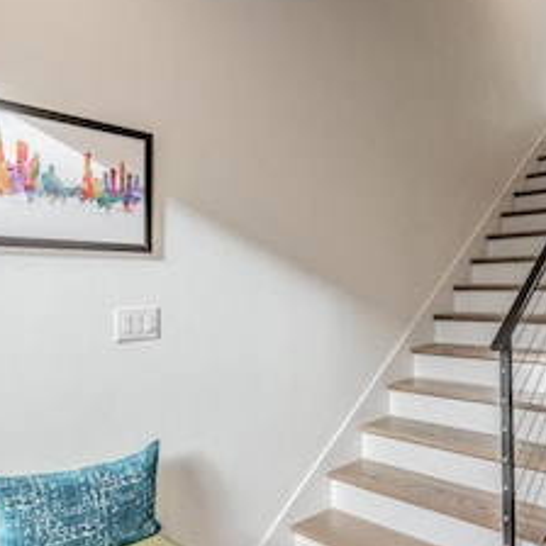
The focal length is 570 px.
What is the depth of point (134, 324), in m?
2.080
